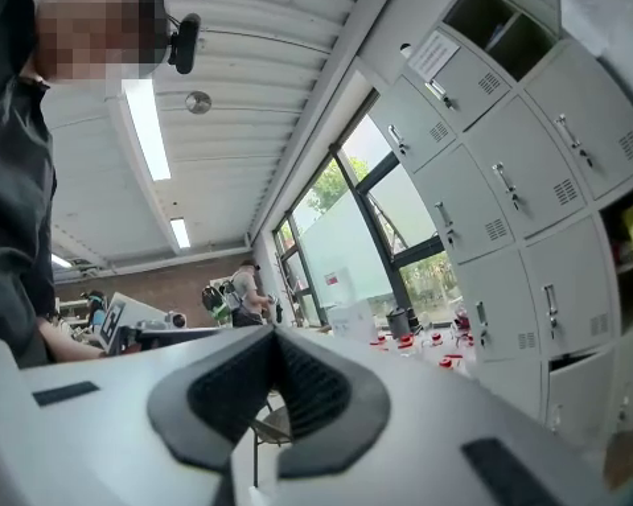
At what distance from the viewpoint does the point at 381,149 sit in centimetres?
200.5

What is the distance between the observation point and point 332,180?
2787 millimetres

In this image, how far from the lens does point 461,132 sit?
0.710 metres

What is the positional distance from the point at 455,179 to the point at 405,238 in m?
1.285

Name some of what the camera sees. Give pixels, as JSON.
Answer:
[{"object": "lockers", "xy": [527, 186]}]

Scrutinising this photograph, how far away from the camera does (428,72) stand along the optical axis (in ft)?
2.317

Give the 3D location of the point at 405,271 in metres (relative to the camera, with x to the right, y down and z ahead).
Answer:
(0.976, 0.213, 2.168)

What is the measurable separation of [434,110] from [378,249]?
1614 mm

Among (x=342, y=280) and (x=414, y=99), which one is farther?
(x=342, y=280)

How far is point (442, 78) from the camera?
0.675 m

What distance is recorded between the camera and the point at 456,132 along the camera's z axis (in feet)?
2.395

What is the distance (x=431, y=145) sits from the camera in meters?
0.849

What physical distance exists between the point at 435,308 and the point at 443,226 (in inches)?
53.75

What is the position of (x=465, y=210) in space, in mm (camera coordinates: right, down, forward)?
(678, -172, 802)

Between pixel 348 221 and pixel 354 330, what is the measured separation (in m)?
1.405

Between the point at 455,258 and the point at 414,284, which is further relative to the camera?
the point at 414,284

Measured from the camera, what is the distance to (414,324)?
6.313ft
